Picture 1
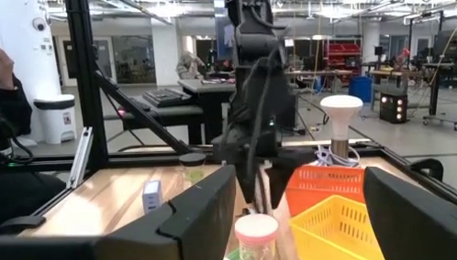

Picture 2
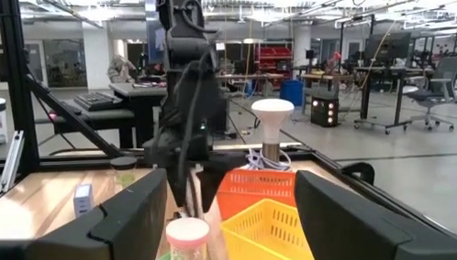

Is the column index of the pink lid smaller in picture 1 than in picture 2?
No.
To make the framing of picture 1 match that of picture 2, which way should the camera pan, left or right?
Right.
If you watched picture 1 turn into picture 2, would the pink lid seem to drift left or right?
Left.
